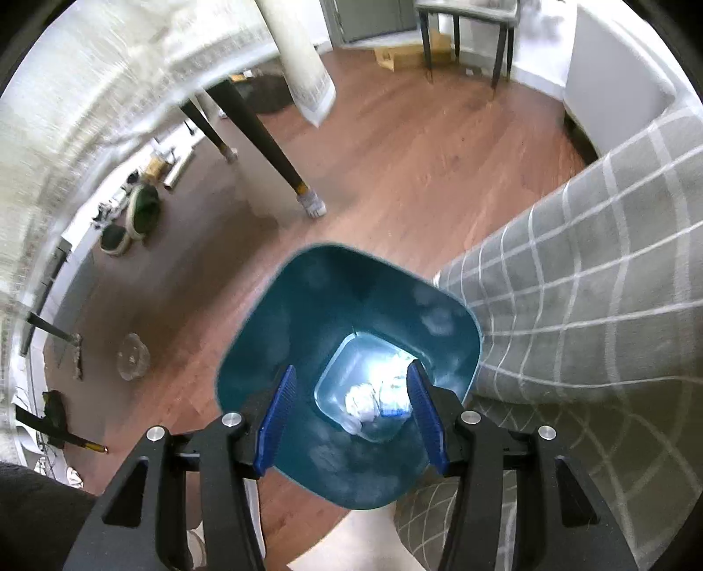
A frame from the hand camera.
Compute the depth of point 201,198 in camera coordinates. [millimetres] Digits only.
821
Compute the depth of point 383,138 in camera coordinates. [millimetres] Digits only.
770
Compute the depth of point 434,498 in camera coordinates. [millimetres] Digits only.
193
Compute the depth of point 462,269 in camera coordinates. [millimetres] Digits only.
281
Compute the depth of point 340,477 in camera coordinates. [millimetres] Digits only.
245
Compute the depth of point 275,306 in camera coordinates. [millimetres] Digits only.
301
